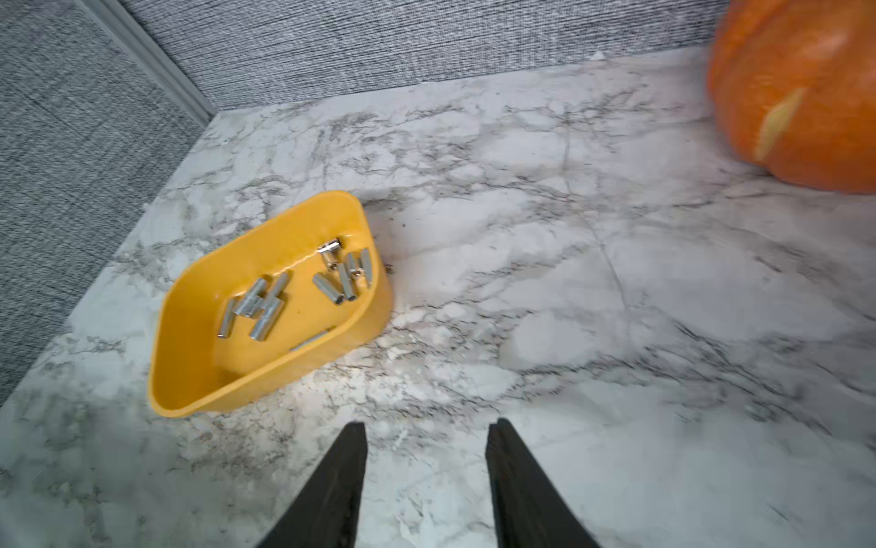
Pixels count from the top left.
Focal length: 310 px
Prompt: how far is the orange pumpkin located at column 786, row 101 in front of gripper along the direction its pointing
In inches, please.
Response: about 7 inches

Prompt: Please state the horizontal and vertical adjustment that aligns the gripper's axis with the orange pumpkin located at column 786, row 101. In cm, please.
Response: 25 centimeters to the right; 9 centimeters up

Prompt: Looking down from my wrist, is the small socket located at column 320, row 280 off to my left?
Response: yes

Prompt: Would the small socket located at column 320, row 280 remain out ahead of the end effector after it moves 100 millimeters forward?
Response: yes

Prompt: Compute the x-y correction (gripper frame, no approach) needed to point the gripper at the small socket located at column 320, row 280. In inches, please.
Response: 5 inches to the left; 3 inches down

